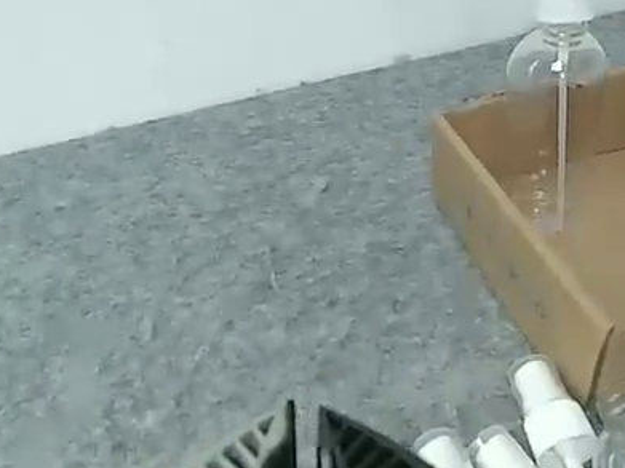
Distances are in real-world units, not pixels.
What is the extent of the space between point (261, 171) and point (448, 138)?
13.4 centimetres

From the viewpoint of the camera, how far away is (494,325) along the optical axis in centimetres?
34.3

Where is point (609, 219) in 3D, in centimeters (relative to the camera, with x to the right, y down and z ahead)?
(16.6, -0.8, 39.3)

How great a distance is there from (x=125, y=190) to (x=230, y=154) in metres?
0.070

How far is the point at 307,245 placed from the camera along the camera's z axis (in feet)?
1.325

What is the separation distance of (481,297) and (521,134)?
10.4 centimetres

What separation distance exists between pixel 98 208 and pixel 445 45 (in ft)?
0.991

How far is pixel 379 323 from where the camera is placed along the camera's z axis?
0.352m

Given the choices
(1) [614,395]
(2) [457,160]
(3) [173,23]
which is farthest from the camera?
(3) [173,23]

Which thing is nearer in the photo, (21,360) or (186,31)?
(21,360)

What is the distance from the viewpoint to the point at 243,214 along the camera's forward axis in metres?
0.430

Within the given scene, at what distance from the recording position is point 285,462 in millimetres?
115

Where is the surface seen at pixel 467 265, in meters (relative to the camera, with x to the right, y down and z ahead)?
(0.082, 0.017, 0.375)

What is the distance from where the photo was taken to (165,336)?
0.363 meters

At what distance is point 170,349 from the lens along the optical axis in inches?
14.01

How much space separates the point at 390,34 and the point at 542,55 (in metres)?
0.239

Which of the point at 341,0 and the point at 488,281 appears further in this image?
the point at 341,0

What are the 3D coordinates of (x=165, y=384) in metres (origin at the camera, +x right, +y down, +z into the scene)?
(-0.069, 0.070, 0.340)

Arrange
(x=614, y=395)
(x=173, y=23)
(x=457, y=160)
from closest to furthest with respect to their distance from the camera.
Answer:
(x=614, y=395) → (x=457, y=160) → (x=173, y=23)

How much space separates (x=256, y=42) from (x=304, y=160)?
0.131m

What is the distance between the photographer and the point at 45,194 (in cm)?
46.6

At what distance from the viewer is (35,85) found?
530mm
